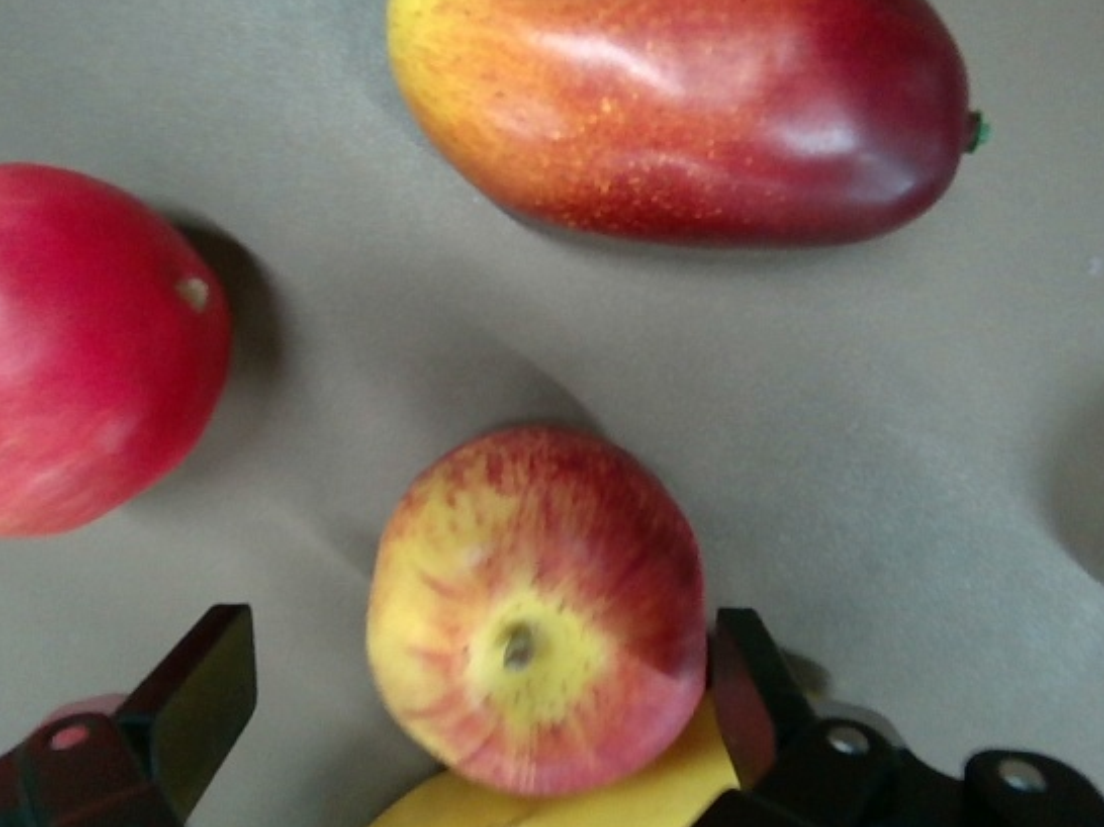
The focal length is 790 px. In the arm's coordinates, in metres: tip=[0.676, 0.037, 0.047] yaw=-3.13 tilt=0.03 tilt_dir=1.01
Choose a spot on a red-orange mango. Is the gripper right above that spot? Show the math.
Red-orange mango: pixel (680, 73)
Where the gripper would land: (485, 652)
Error right in the picture ≈ 0.038 m
Error up in the picture ≈ 0.115 m
Picture right, in the arm's axes = (cos(yaw), sin(yaw)) = (cos(-3.13), sin(-3.13)) = (-1.000, -0.012)
Picture up, in the arm's axes = (-sin(yaw), cos(yaw)) = (0.012, -1.000)
Move = error right × picture right + error up × picture up = 0.038 × (-1.000, -0.012) + 0.115 × (0.012, -1.000) = (-0.037, -0.115) m
New position = tip + move = (0.676, 0.037) + (-0.037, -0.115) = (0.639, -0.078) m
Distance to move = √((-0.037)² + (-0.115)²) = 0.121 m
Lined up (within 0.02 m)? 0.121 ≥ 0.02, so no
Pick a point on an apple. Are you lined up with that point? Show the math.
Apple: pixel (532, 609)
Where the gripper would land: (485, 652)
Error right in the picture ≈ 0.010 m
Error up in the picture ≈ 0.016 m
Picture right, in the arm's axes = (cos(yaw), sin(yaw)) = (cos(-3.13), sin(-3.13)) = (-1.000, -0.012)
Picture up, in the arm's axes = (-sin(yaw), cos(yaw)) = (0.012, -1.000)
Move = error right × picture right + error up × picture up = 0.010 × (-1.000, -0.012) + 0.016 × (0.012, -1.000) = (-0.010, -0.016) m
New position = tip + move = (0.676, 0.037) + (-0.010, -0.016) = (0.666, 0.021) m
Distance to move = √((-0.010)² + (-0.016)²) = 0.019 m
Lined up (within 0.02 m)? 0.019 < 0.02, so yes
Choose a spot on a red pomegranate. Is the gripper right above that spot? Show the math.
Red pomegranate: pixel (35, 350)
Where the gripper would land: (485, 652)
Error right in the picture ≈ -0.078 m
Error up in the picture ≈ 0.067 m
Picture right, in the arm's axes = (cos(yaw), sin(yaw)) = (cos(-3.13), sin(-3.13)) = (-1.000, -0.012)
Picture up, in the arm's axes = (-sin(yaw), cos(yaw)) = (0.012, -1.000)
Move = error right × picture right + error up × picture up = -0.078 × (-1.000, -0.012) + 0.067 × (0.012, -1.000) = (0.079, -0.066) m
New position = tip + move = (0.676, 0.037) + (0.079, -0.066) = (0.755, -0.029) m
Distance to move = √(0.079² + (-0.066)²) = 0.103 m
Lined up (within 0.02 m)? 0.103 ≥ 0.02, so no
